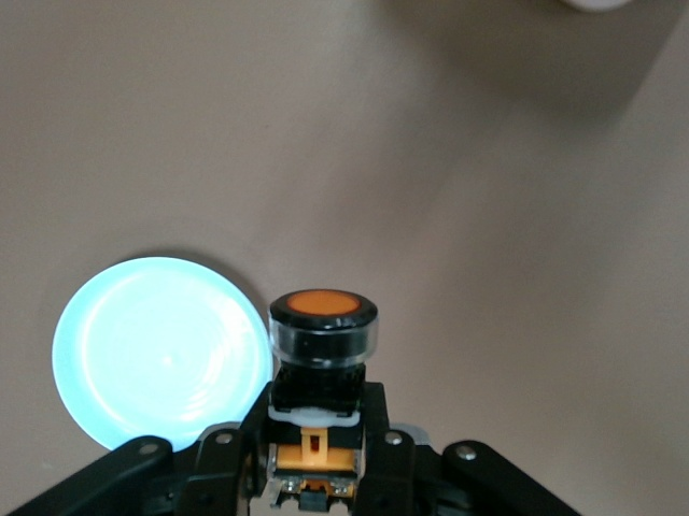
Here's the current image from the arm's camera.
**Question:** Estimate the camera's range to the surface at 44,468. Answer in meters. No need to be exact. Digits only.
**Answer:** 0.38

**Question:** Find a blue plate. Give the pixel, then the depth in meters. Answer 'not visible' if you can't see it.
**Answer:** 158,350, 0.37 m

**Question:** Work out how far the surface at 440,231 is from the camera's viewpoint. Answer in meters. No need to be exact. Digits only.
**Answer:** 0.37

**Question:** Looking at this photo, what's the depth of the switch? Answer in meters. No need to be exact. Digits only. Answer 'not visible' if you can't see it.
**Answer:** 0.12

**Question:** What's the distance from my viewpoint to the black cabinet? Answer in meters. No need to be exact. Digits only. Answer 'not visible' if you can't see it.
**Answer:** not visible

